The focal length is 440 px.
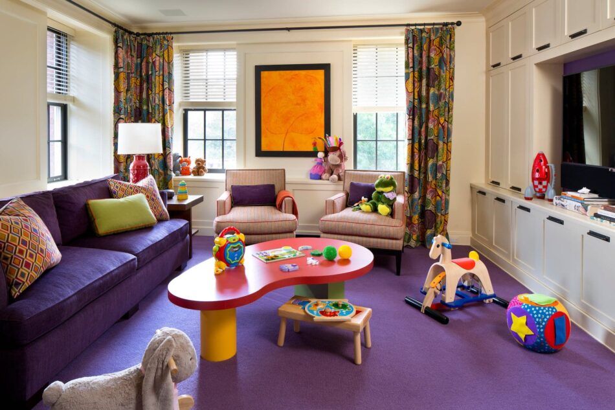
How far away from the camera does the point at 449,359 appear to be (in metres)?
2.40

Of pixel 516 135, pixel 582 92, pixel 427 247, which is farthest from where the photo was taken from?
pixel 427 247

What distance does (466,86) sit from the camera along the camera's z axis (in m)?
4.91

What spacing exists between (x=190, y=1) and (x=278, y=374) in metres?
3.78

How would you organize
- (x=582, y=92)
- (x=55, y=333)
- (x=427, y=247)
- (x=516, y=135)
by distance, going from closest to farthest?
1. (x=55, y=333)
2. (x=582, y=92)
3. (x=516, y=135)
4. (x=427, y=247)

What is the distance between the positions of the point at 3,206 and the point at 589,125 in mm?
3780

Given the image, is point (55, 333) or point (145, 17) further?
point (145, 17)

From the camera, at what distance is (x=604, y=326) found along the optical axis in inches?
101

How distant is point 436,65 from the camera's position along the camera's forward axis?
478cm

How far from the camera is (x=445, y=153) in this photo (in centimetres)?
481

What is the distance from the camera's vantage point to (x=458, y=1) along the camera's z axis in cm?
444

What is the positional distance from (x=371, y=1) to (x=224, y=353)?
12.1 ft

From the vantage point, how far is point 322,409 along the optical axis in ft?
6.32

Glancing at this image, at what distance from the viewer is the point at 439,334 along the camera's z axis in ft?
8.89

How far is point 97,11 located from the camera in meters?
4.65

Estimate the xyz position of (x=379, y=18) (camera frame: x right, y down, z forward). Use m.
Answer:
(0.81, -2.10, 4.97)

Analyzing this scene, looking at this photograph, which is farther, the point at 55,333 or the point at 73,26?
the point at 73,26

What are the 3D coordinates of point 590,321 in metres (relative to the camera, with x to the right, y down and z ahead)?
(1.73, 0.71, 2.70)

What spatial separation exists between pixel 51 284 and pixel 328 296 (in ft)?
5.18

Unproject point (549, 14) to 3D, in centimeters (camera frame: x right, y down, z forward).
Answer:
(190, -149, 345)

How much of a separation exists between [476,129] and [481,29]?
3.55ft

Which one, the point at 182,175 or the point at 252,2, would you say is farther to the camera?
the point at 182,175

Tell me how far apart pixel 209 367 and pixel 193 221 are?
3.42 metres
